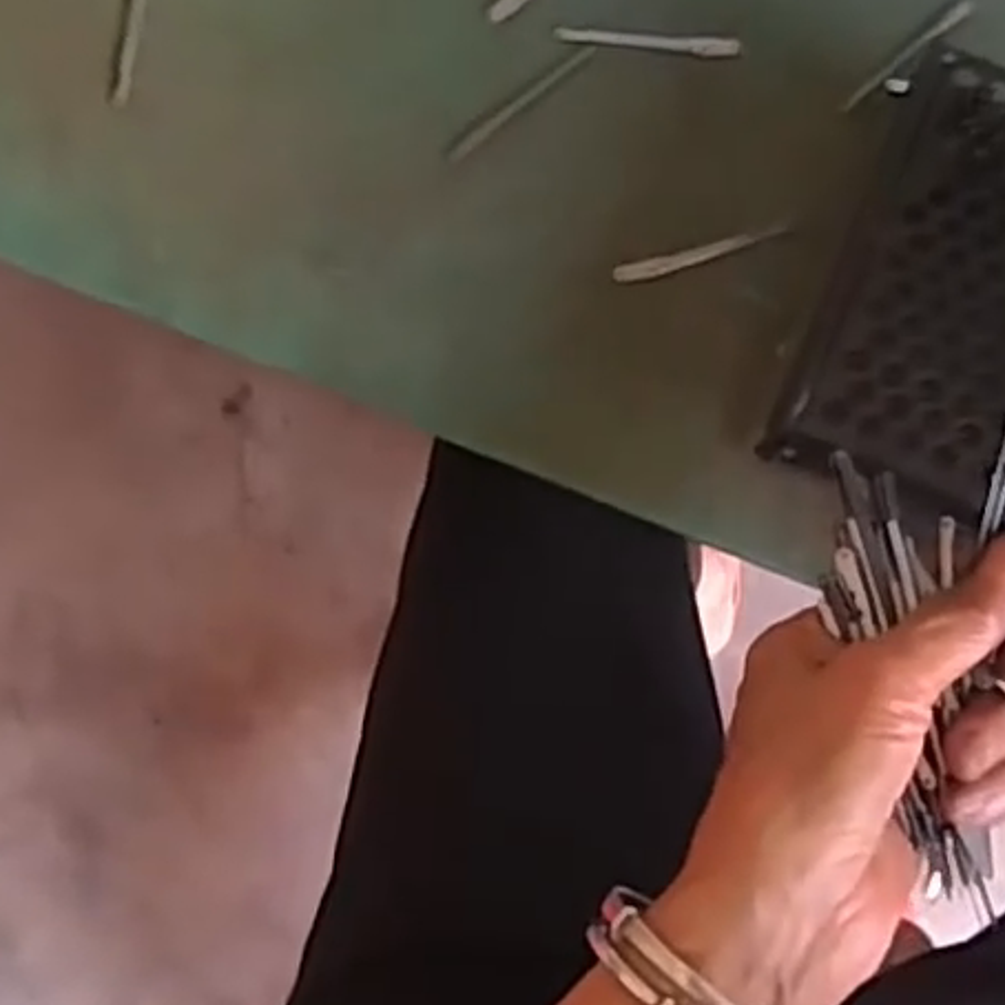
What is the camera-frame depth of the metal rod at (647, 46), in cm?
48.3
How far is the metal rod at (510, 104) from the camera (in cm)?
46.1
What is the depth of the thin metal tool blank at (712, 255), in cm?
46.9
